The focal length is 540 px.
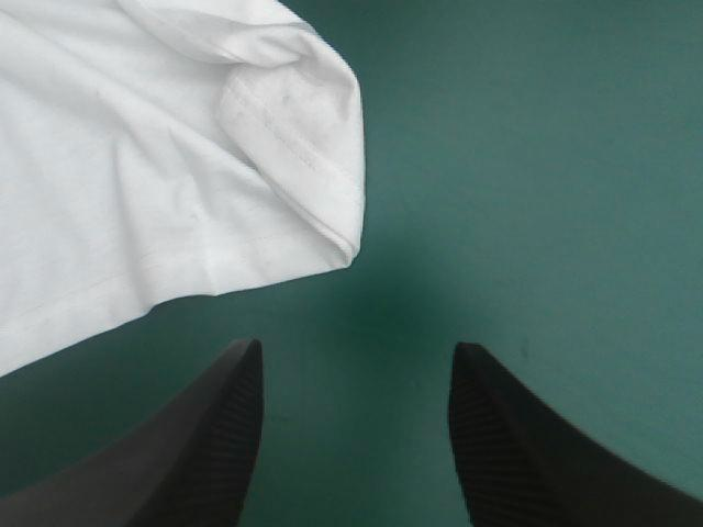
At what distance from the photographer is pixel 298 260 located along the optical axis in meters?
0.234

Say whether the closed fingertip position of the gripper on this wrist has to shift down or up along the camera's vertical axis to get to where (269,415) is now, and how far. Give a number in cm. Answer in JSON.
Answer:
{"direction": "down", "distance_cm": 4.4}

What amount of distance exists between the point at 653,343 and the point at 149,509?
22.1 centimetres

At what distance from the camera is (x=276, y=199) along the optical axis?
23.3 cm

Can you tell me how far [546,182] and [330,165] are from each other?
9.3 cm

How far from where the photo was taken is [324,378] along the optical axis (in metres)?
0.233

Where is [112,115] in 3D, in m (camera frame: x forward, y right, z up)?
(0.243, -0.106, 0.054)

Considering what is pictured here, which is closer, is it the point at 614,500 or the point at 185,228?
the point at 614,500

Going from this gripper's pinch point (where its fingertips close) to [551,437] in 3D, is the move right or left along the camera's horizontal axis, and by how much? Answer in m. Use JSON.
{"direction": "right", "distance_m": 0.029}

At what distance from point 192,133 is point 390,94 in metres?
0.088

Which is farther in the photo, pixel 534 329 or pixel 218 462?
pixel 534 329

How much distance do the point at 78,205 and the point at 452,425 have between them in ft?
0.647

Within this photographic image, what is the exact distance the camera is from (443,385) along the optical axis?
23.0 cm

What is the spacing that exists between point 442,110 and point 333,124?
0.049 m

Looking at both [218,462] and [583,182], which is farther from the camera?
[583,182]

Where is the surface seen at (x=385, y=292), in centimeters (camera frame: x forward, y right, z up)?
(23.4, 1.5, -2.4)

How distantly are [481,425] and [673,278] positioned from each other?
0.559 feet

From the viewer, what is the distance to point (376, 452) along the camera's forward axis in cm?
23.0

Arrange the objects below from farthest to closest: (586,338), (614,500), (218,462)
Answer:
(586,338) → (218,462) → (614,500)

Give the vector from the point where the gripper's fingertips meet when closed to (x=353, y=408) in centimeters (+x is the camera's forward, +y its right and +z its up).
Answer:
(10.9, 0.0, -4.1)

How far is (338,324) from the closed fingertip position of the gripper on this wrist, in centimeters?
11.2

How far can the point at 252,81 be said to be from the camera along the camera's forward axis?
0.231m

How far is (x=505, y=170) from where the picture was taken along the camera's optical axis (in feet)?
0.768

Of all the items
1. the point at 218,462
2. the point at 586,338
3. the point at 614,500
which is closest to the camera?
the point at 614,500

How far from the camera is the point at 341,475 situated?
0.756 feet

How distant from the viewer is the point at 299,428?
0.232 meters

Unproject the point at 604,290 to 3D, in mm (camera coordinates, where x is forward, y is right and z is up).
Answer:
(228, 106, -22)
